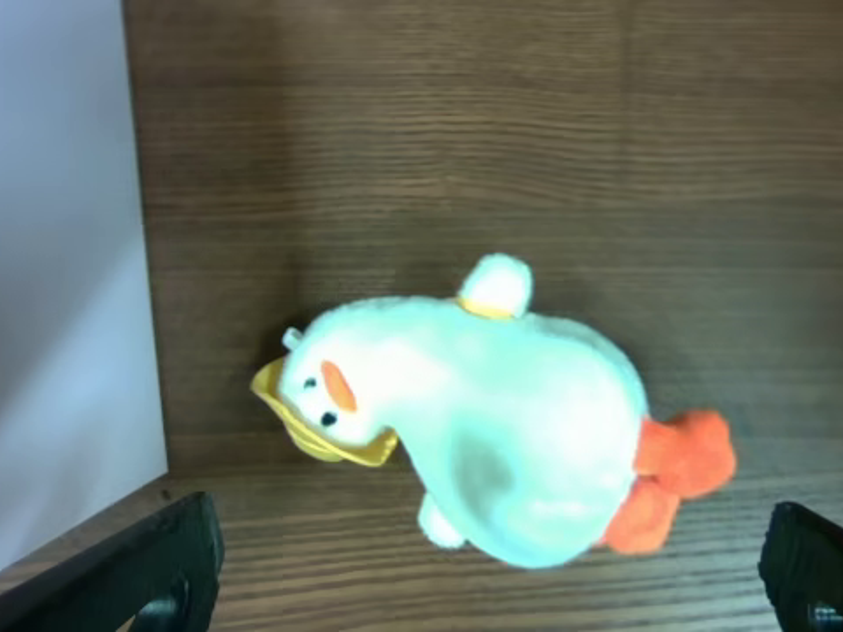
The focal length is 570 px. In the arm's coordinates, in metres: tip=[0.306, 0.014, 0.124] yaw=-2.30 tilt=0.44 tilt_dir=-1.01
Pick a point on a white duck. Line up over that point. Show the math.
White duck: pixel (504, 392)
Where the gripper would land: (470, 433)
Offset right in the image ≈ 0.009 m
Offset up in the image ≈ 0.012 m
Image right, in the arm's axes = (cos(yaw), sin(yaw)) = (cos(-2.30), sin(-2.30)) = (-0.666, -0.746)
Image up, in the arm's axes = (-sin(yaw), cos(yaw)) = (0.746, -0.666)
Move = offset right · image right + offset up · image up = 0.009 · (-0.666, -0.746) + 0.012 · (0.746, -0.666) = (0.003, -0.015) m
Goal = tip + move = (0.306, 0.014) + (0.003, -0.015) = (0.309, -0.001) m
Length of the move = √(0.003² + (-0.015)²) = 0.015 m
Lined up to begin with (within 0.02 m)? 0.015 < 0.02, so yes
